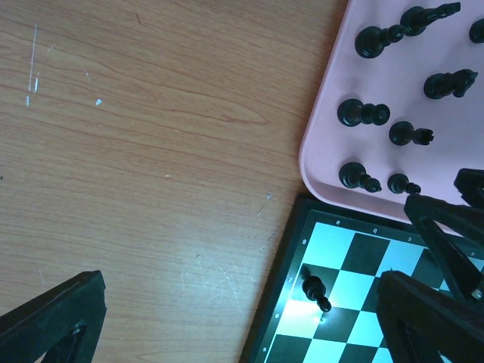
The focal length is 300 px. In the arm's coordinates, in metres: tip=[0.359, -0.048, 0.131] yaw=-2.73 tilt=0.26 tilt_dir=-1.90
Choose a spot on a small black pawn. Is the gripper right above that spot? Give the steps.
Small black pawn: at (372, 41)
Spot straight below the gripper: (210, 192)
Gap right in the image: about 0.102 m
Gap up in the image: about 0.099 m
Image right, in the arm's axes = (cos(yaw), sin(yaw)) = (cos(-2.73), sin(-2.73)) = (-0.916, -0.400)
Image up, in the arm's axes = (-sin(yaw), cos(yaw)) = (0.400, -0.916)
Move = gap right * image right + gap up * image up = 0.102 * (-0.916, -0.400) + 0.099 * (0.400, -0.916) = (-0.054, -0.131) m
New position = tip + move = (0.359, -0.048) + (-0.054, -0.131) = (0.305, -0.179) m
Length of the move = sqrt((-0.054)^2 + (-0.131)^2) = 0.142 m
Lined up (within 0.02 m)? 0.142 >= 0.02, so no
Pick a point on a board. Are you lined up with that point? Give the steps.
Board: at (345, 247)
Spot straight below the gripper: (210, 192)
Gap right in the image: about 0.097 m
Gap up in the image: about -0.042 m
Image right, in the arm's axes = (cos(yaw), sin(yaw)) = (cos(-2.73), sin(-2.73)) = (-0.916, -0.400)
Image up, in the arm's axes = (-sin(yaw), cos(yaw)) = (0.400, -0.916)
Move = gap right * image right + gap up * image up = 0.097 * (-0.916, -0.400) + (-0.042) * (0.400, -0.916) = (-0.106, 0.000) m
New position = tip + move = (0.359, -0.048) + (-0.106, 0.000) = (0.253, -0.048) m
Length of the move = sqrt((-0.106)^2 + 0.000^2) = 0.106 m
Lined up (within 0.02 m)? 0.106 >= 0.02, so no
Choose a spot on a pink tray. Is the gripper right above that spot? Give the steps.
Pink tray: at (390, 79)
Spot straight below the gripper: (210, 192)
Gap right in the image: about 0.127 m
Gap up in the image: about 0.078 m
Image right, in the arm's axes = (cos(yaw), sin(yaw)) = (cos(-2.73), sin(-2.73)) = (-0.916, -0.400)
Image up, in the arm's axes = (-sin(yaw), cos(yaw)) = (0.400, -0.916)
Move = gap right * image right + gap up * image up = 0.127 * (-0.916, -0.400) + 0.078 * (0.400, -0.916) = (-0.085, -0.122) m
New position = tip + move = (0.359, -0.048) + (-0.085, -0.122) = (0.274, -0.170) m
Length of the move = sqrt((-0.085)^2 + (-0.122)^2) = 0.149 m
Lined up (within 0.02 m)? 0.149 >= 0.02, so no
